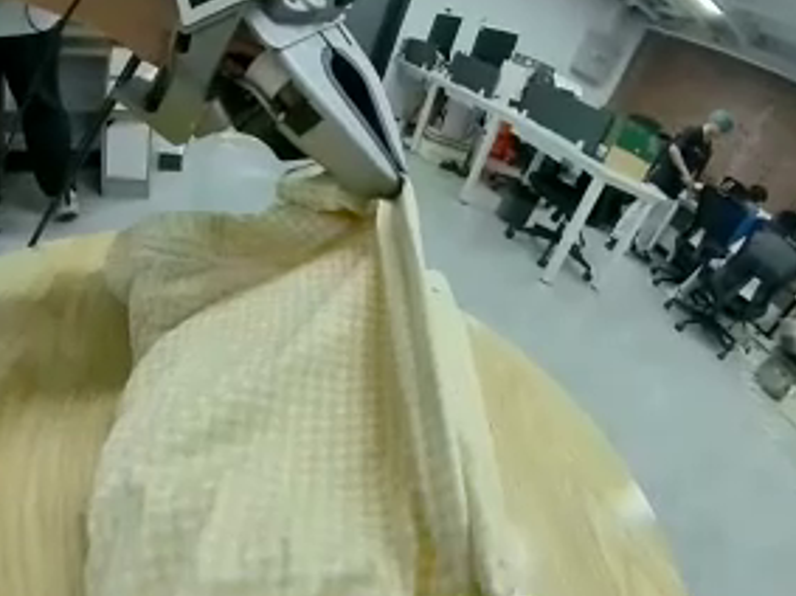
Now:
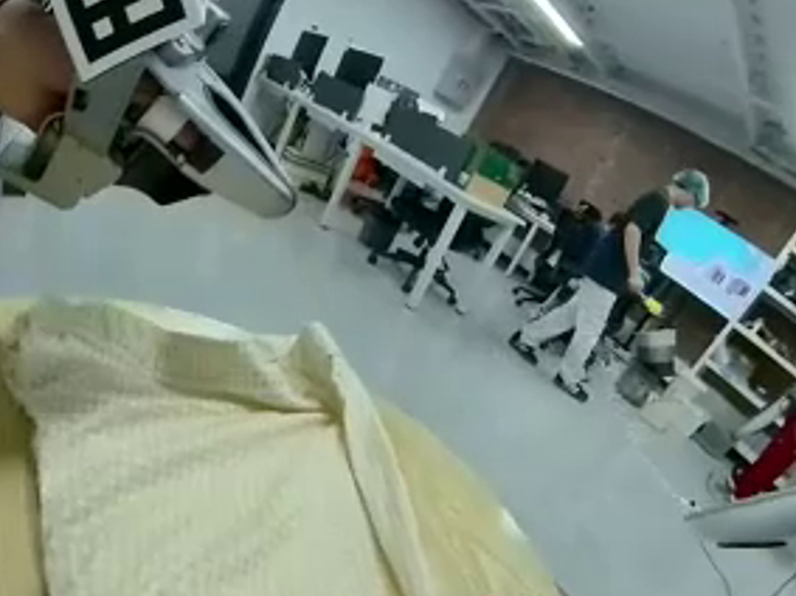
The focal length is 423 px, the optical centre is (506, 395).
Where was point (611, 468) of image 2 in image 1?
[742, 461]
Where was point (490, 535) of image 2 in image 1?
[606, 487]
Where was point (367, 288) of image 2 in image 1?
[503, 262]
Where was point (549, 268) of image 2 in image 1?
[691, 248]
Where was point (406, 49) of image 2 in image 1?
[540, 26]
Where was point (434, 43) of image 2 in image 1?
[569, 19]
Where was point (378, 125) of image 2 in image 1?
[515, 100]
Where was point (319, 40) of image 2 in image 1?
[453, 21]
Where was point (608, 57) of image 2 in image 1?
[751, 26]
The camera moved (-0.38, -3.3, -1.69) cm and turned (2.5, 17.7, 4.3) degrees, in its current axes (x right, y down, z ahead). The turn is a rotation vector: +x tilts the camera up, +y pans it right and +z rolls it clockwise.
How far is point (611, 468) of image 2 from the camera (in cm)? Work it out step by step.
Same point in image 1: (742, 461)
Lens distortion: too large to triangulate
Estimated depth ≈ 229.0 cm
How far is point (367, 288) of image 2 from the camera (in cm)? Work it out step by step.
Same point in image 1: (503, 262)
Lens distortion: small
Without the rotation = (503, 262) rotated by (-2.5, -17.7, -4.3) degrees = (359, 281)
Disparity in x = 359 − 367 = -8 px, too small to triangulate
Estimated depth ≈ 251.4 cm
